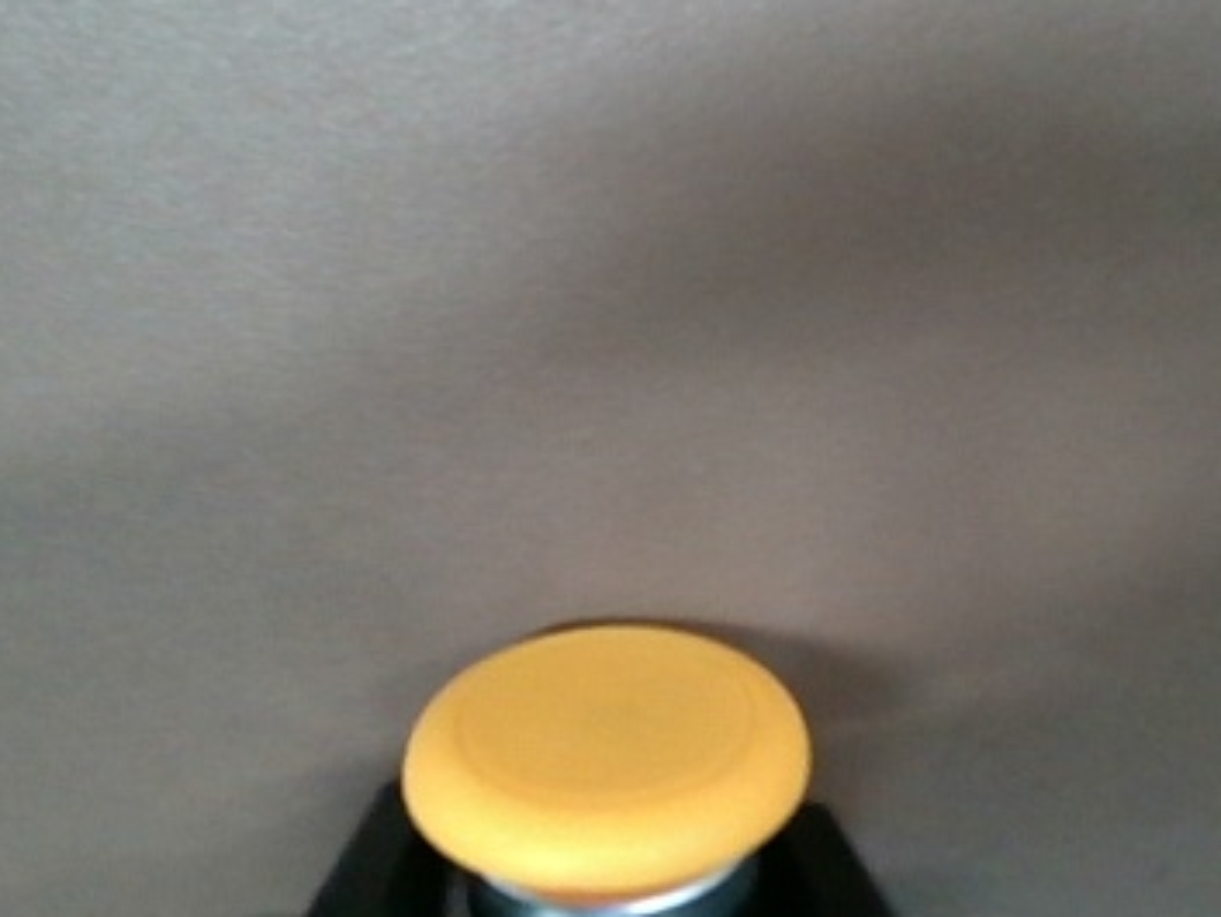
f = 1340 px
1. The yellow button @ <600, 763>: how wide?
Roughly 3.7cm.
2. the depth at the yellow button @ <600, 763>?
Roughly 12.2cm.
